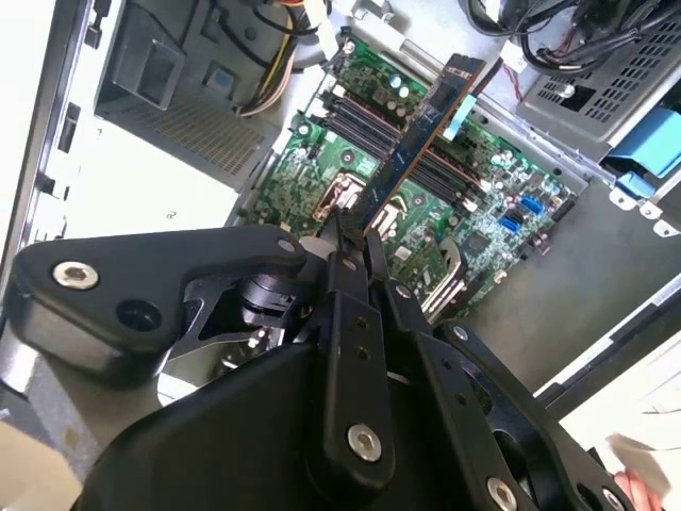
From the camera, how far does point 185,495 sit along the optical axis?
0.168 ft

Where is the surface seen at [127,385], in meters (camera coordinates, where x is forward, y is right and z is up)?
(0.065, -0.033, -0.020)

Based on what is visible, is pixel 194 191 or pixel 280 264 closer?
pixel 280 264

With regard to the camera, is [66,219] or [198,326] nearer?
[198,326]

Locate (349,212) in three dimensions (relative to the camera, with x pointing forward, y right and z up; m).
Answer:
(0.165, 0.004, 0.017)

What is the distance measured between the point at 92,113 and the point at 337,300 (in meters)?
0.18

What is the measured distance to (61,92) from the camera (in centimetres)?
19.6

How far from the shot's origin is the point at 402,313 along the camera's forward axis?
114 millimetres

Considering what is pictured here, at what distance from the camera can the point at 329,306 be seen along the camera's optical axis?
9.8 cm

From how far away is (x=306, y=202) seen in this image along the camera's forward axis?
38.6 cm

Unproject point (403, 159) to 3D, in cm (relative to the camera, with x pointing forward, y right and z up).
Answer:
(15.1, 2.3, 3.4)

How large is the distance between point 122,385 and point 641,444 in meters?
1.11

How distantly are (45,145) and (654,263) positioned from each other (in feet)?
1.21

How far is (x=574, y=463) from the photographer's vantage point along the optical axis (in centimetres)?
8.3

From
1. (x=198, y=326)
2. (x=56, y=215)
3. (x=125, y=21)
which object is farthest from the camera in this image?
(x=56, y=215)

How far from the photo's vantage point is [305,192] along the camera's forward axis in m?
0.38

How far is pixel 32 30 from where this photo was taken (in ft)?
0.59

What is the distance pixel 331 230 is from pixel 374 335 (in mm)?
66

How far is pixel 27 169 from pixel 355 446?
0.765 ft

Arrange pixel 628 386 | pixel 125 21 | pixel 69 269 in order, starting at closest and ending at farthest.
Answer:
pixel 69 269 < pixel 125 21 < pixel 628 386

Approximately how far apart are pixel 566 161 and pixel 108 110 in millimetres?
358

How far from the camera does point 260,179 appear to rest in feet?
1.25
